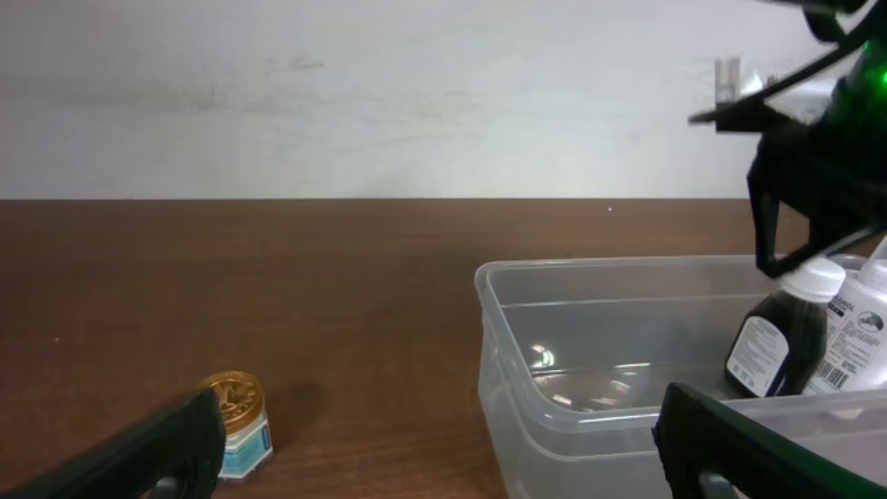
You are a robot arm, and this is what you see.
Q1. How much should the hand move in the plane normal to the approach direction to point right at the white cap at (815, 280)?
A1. 238 mm to the right, then 71 mm down.

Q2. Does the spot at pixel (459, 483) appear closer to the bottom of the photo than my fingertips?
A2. Yes.

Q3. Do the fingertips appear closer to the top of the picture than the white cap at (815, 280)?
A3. No.

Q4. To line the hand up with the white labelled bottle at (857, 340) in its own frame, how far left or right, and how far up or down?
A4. 283 mm to the right, then 118 mm down.

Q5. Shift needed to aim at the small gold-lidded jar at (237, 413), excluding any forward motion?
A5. 111 mm to the left, then 113 mm down.

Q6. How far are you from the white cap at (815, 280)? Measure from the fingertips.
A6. Approx. 306 mm.

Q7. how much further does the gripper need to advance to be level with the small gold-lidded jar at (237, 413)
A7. Approx. 106 mm.

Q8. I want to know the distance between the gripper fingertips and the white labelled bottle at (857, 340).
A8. Approx. 354 mm.

